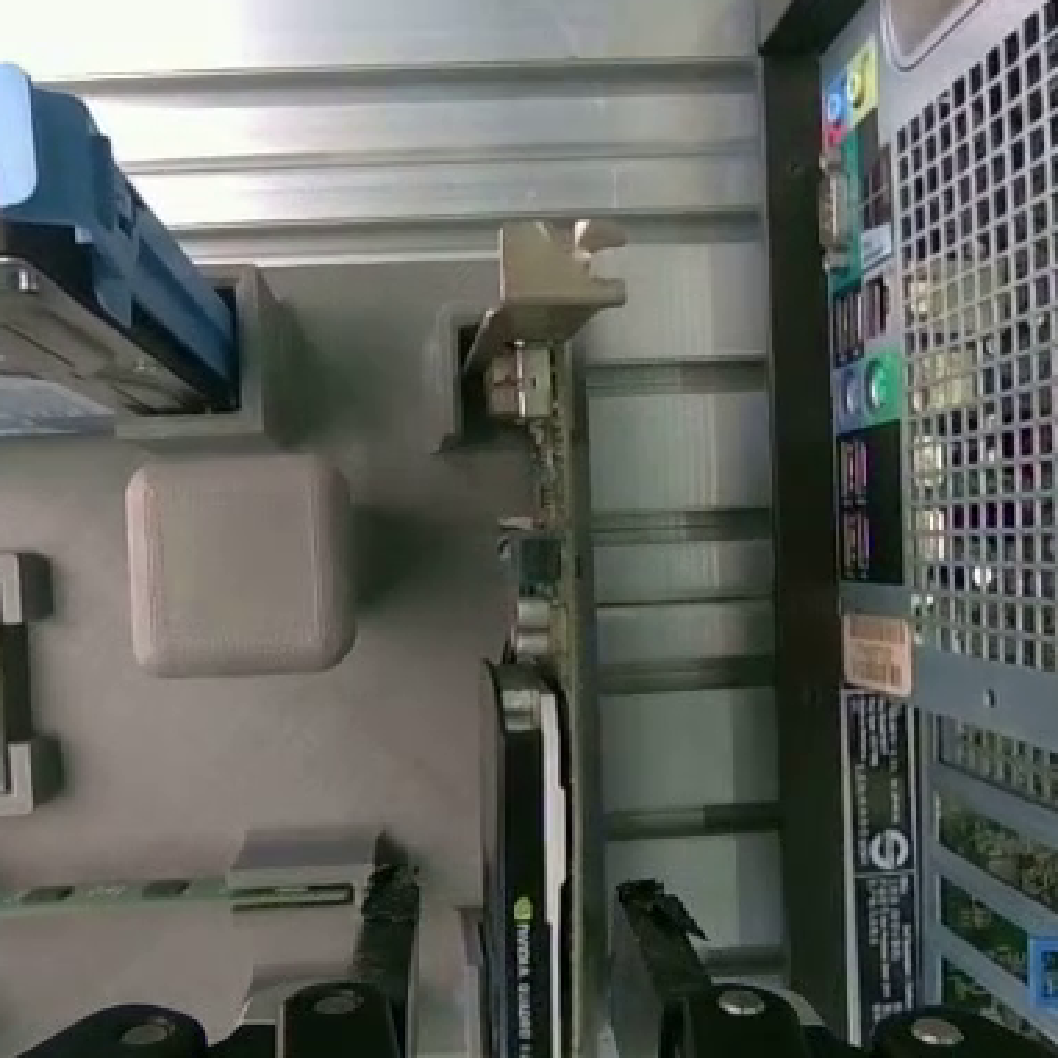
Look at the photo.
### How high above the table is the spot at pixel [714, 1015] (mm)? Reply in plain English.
Its height is 187 mm.

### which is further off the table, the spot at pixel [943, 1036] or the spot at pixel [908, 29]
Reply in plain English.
It's the spot at pixel [943, 1036].

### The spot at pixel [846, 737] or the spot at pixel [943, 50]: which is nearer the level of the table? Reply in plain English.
It's the spot at pixel [846, 737].

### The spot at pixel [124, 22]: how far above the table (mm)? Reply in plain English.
Its height is 0 mm.

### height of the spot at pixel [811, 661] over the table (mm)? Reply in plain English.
Its height is 15 mm.

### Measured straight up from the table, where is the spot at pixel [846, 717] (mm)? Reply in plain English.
Its height is 16 mm.

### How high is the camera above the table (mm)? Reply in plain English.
The camera is at 287 mm.

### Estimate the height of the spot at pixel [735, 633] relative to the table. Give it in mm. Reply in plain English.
Its height is 0 mm.

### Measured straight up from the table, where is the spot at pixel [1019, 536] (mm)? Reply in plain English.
Its height is 101 mm.

